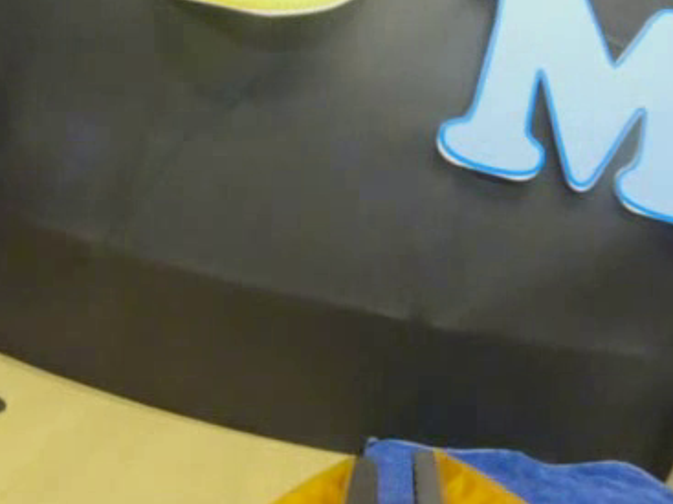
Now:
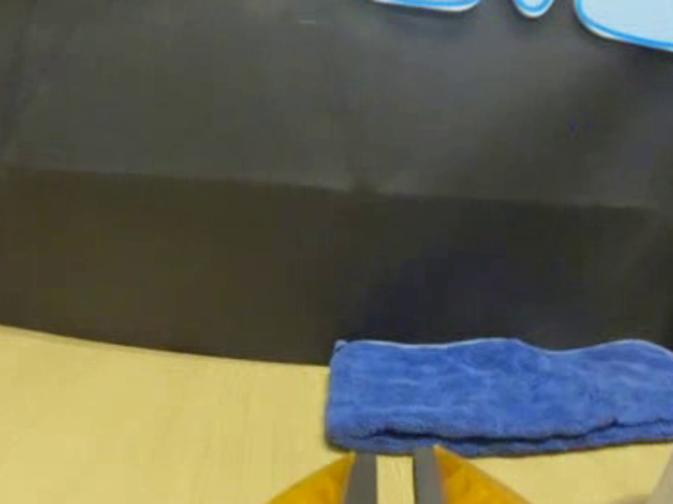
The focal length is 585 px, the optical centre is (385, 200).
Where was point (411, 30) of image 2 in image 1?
[478, 190]
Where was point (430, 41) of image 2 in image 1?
[491, 202]
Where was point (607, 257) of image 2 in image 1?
[607, 393]
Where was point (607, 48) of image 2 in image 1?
[636, 222]
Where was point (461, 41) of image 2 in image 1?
[517, 205]
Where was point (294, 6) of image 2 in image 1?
[383, 153]
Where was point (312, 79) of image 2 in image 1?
[391, 220]
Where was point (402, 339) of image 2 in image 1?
[424, 444]
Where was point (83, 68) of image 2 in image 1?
[194, 176]
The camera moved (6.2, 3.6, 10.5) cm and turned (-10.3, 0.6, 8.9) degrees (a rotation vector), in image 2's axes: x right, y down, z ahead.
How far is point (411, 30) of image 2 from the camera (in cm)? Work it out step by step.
Same point in image 1: (478, 190)
Lens distortion: too large to triangulate
Depth: about 52.9 cm
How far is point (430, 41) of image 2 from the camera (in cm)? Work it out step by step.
Same point in image 1: (491, 202)
Lens distortion: too large to triangulate
Depth: about 53.2 cm
